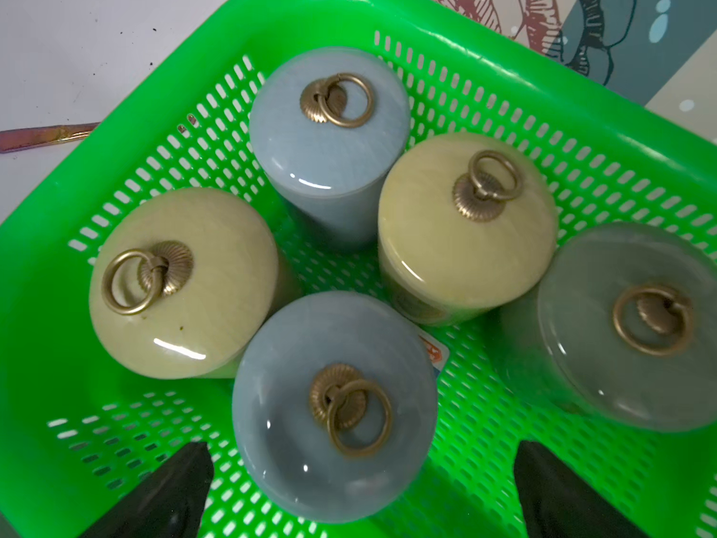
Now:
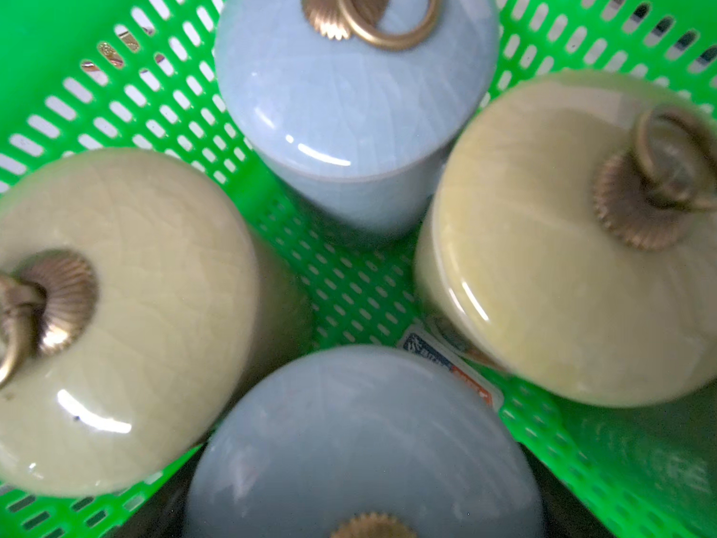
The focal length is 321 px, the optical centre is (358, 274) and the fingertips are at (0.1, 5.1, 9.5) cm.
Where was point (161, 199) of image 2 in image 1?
[224, 215]
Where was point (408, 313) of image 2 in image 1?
[379, 296]
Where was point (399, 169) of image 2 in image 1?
[358, 190]
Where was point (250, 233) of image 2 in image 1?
[271, 233]
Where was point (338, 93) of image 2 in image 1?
[320, 149]
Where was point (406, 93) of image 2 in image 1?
[358, 148]
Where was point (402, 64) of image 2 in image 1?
[355, 134]
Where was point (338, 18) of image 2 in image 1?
[320, 112]
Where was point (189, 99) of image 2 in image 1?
[224, 154]
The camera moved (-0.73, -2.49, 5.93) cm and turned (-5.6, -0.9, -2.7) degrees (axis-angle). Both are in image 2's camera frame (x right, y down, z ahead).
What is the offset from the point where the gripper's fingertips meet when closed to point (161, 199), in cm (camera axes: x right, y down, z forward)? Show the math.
In image 1: (224, 215)
Lens distortion: small
With the camera's turn undone = (224, 215) rotated by (5.6, 0.9, 2.7) degrees = (230, 176)
Disparity in x = 230 - 161 = 69 px
Pixels from centre = 230 - 358 = -128 px
Depth = (focal length * move right - pixels from centre * move ahead) / disparity = (321 * (-0.73) - (-128) * 5.93) / 69 = (-234.33 - (-759.04)) / 69 = 524.71 / 69 = 7.6 cm
Right of the camera = (x - centre x) * depth / focal length = (161 - 358) * 7.6 / 321 = -4.7 cm
Down from the camera = (y - centre y) * depth / focal length = (199 - 274) * 7.6 / 321 = -1.8 cm
From the fingertips = (right, down, depth) - fingertips = (-4.7, -1.8, 7.6) - (0.1, 5.1, 9.5) = (-4.8, -6.9, -1.9) cm
Between the fingers? no
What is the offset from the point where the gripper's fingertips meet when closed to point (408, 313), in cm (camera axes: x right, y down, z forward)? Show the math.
In image 1: (379, 296)
Lens distortion: small
With the camera's turn undone = (379, 296) rotated by (5.6, 0.9, 2.7) degrees = (384, 266)
Disparity in y = 266 - 313 = -47 px
Pixels from centre = 266 - 274 = -8 px
Depth = (focal length * move down - pixels from centre * move ahead) / disparity = (321 * (-2.49) - (-8) * 5.93) / (-47) = (-799.29 - (-47.44)) / (-47) = -751.85 / (-47) = 16.0 cm
Right of the camera: about 2.4 cm
Down from the camera: about 1.8 cm
From the fingertips = (right, down, depth) - fingertips = (2.4, 1.8, 16.0) - (0.1, 5.1, 9.5) = (2.3, -3.3, 6.5) cm
Between the fingers? no
